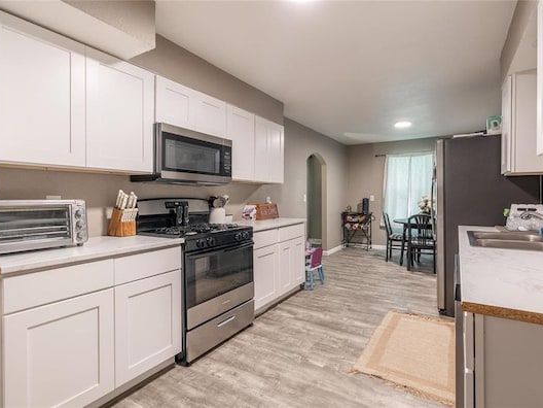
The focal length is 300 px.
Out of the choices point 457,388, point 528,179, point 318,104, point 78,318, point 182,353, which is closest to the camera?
point 457,388

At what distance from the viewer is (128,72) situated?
213cm

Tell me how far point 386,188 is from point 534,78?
4499 mm

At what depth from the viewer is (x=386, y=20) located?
6.85 ft

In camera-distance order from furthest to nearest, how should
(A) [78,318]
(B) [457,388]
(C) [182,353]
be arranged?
(C) [182,353], (A) [78,318], (B) [457,388]

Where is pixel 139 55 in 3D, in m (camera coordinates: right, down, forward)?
(-0.95, -1.07, 2.23)

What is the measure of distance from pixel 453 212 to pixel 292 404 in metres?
2.28

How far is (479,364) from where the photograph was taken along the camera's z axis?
0.85m

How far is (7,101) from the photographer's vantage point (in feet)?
5.21

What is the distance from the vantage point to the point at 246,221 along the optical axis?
3593 mm

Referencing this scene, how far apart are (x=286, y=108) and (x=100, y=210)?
9.53ft

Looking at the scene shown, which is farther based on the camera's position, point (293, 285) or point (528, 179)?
point (293, 285)

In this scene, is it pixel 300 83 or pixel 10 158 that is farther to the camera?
pixel 300 83

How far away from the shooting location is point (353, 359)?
2.15 m

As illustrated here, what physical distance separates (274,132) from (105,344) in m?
2.75

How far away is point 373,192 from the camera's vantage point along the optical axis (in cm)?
669

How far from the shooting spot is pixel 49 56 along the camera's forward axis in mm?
1737

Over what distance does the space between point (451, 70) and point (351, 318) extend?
2648 millimetres

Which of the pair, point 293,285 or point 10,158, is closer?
point 10,158

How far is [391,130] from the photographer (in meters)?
5.38

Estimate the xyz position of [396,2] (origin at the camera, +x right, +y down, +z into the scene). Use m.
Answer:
(0.81, -1.30, 1.90)

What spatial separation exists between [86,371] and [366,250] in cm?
556

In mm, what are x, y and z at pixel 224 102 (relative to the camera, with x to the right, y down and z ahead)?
(-444, -981, 2933)
